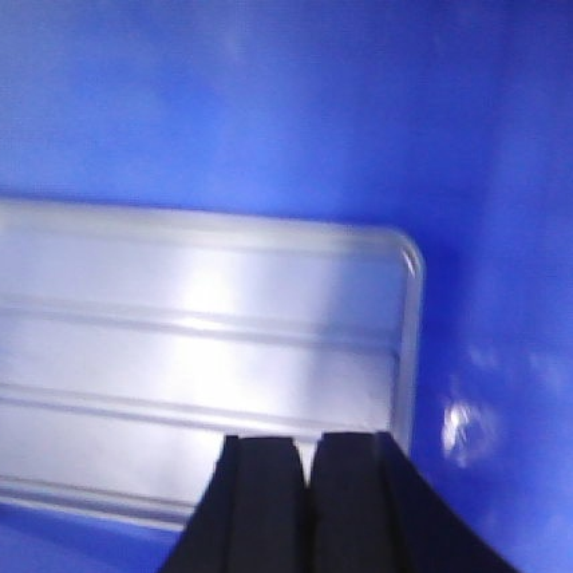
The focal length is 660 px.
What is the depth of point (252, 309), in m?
0.30
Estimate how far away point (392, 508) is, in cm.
8.6
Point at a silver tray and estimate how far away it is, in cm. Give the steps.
Position in the image: (110, 338)
Opposite edges: (158, 522), (185, 212)
Size in pixels = sqrt((185 - 158)^2 + (522 - 212)^2) = 311 px
True size ≈ 14.2 cm
Depth = focal length * true size / size in pixels = 660 * 14.2 / 311 = 30.1 cm
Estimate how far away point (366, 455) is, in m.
0.10
